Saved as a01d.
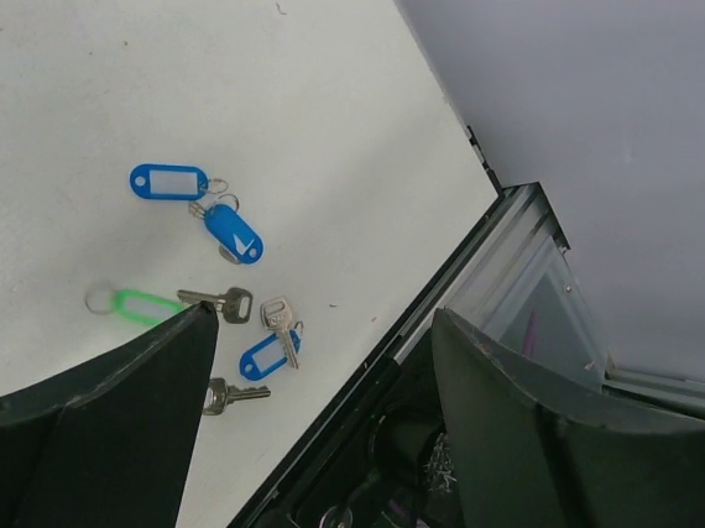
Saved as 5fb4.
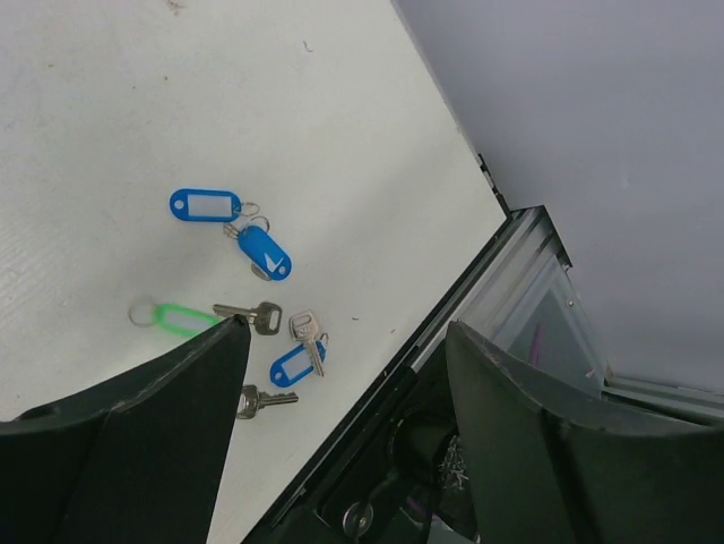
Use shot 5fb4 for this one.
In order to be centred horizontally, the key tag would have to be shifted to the right.
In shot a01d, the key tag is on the left.
